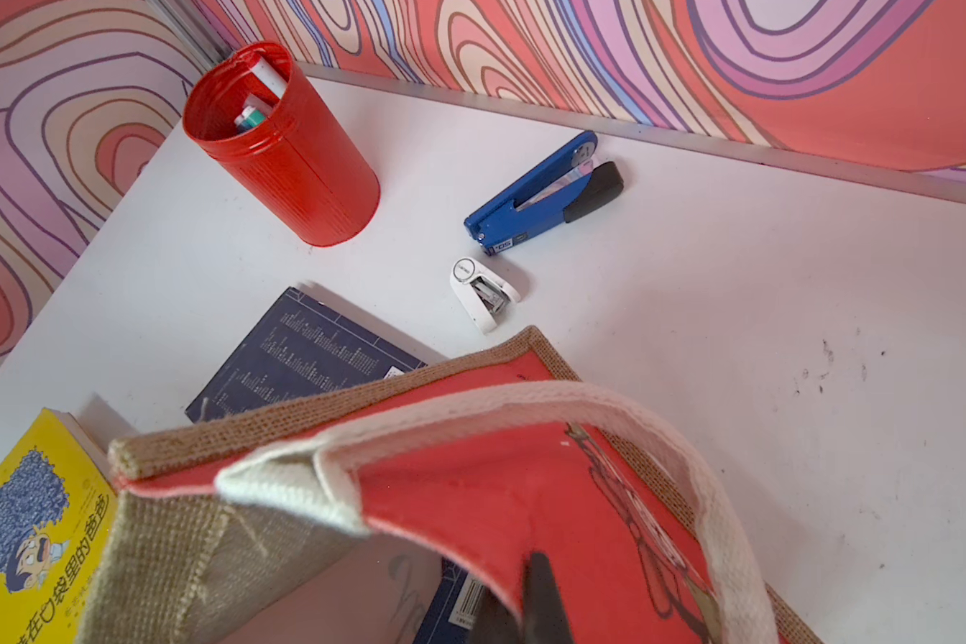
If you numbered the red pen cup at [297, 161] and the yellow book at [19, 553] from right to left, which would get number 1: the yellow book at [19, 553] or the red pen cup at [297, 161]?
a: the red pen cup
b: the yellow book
a

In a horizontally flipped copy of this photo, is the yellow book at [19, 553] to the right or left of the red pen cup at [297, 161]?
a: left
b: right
b

